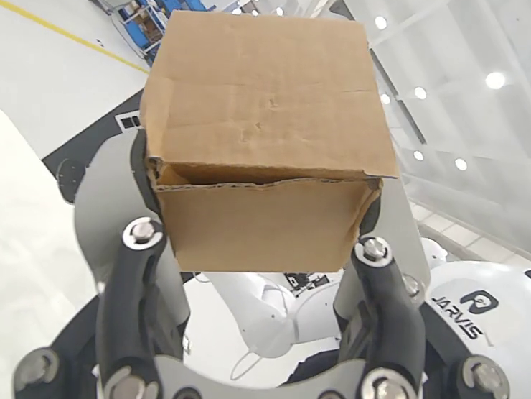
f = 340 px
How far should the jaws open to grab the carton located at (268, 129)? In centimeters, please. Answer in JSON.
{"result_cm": 7.5}

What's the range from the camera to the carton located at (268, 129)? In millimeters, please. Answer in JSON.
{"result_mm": 106}

